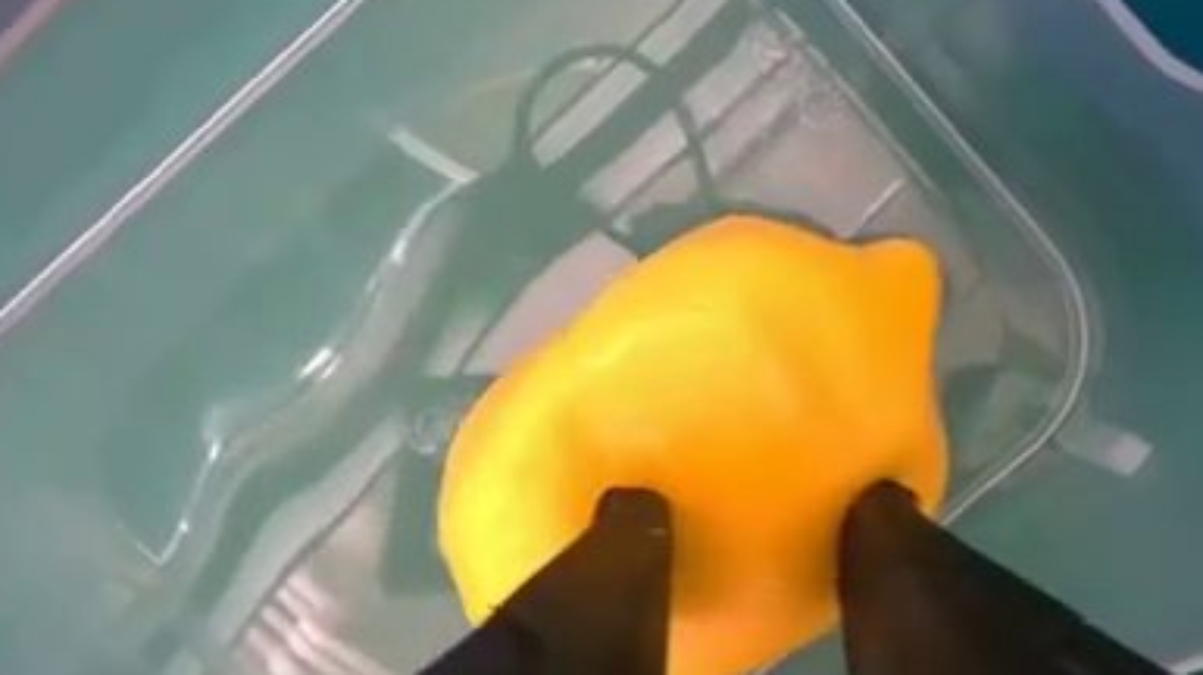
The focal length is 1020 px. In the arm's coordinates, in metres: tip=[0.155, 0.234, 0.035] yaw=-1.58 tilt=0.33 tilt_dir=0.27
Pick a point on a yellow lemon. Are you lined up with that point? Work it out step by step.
Yellow lemon: pixel (729, 389)
Spot straight below the gripper: (765, 526)
Offset right in the image ≈ -0.004 m
Offset up in the image ≈ 0.015 m
Image right, in the arm's axes = (cos(yaw), sin(yaw)) = (cos(-1.58), sin(-1.58)) = (-0.009, -1.000)
Image up, in the arm's axes = (-sin(yaw), cos(yaw)) = (1.000, -0.009)
Move = offset right · image right + offset up · image up = -0.004 · (-0.009, -1.000) + 0.015 · (1.000, -0.009) = (0.015, 0.004) m
New position = tip + move = (0.155, 0.234) + (0.015, 0.004) = (0.170, 0.238) m
Distance to move = √(0.015² + 0.004²) = 0.016 m
Lined up (within 0.02 m)? 0.016 < 0.02, so yes
